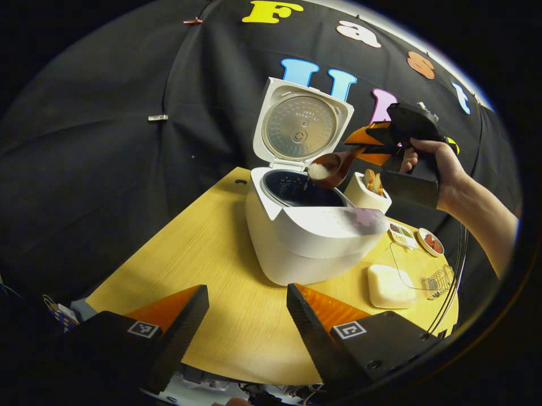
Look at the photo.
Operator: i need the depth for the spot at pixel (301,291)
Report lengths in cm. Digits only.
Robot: 13.1
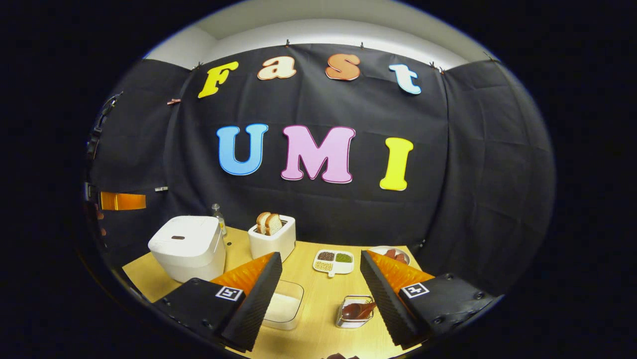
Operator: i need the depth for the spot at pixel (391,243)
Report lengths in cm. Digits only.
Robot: 83.1
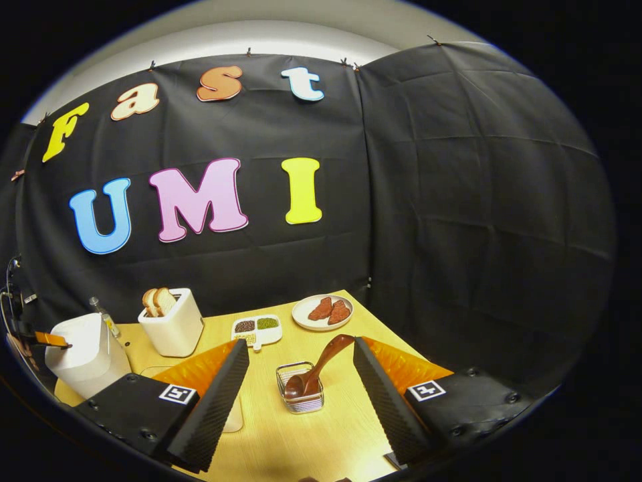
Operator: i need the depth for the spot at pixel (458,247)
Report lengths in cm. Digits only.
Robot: 75.1
